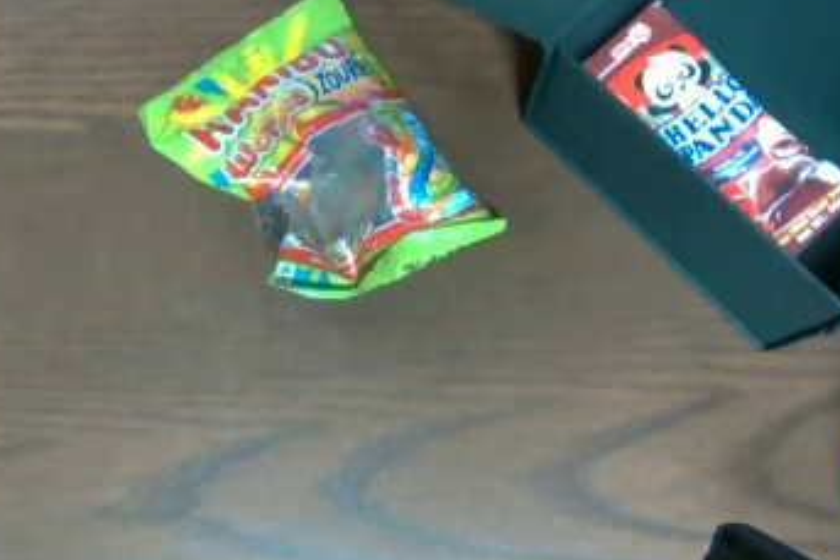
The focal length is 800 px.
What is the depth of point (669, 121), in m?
0.393
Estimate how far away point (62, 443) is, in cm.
42.8
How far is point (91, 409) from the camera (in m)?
0.432
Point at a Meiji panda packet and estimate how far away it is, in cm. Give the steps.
Pixel: (652, 64)
Edges: (617, 34), (832, 223)
Span in pixels = √((832 - 617)² + (223 - 34)²) = 286 px
Physical span ≈ 13.9 cm
Depth = focal length × physical span / span in pixels = 800 × 13.9 / 286 = 38.9 cm
